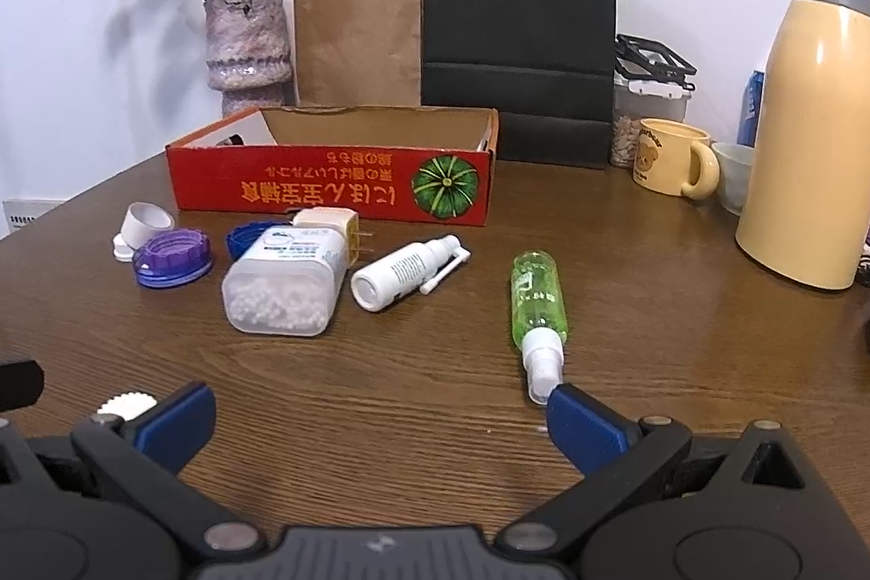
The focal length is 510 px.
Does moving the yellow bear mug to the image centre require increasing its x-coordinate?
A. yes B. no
B
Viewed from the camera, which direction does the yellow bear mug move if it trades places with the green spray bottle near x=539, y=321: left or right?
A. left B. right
A
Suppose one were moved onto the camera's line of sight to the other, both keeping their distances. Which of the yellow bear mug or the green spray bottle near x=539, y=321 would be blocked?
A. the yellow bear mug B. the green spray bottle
A
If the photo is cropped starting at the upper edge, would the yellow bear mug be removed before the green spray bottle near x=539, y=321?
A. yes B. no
A
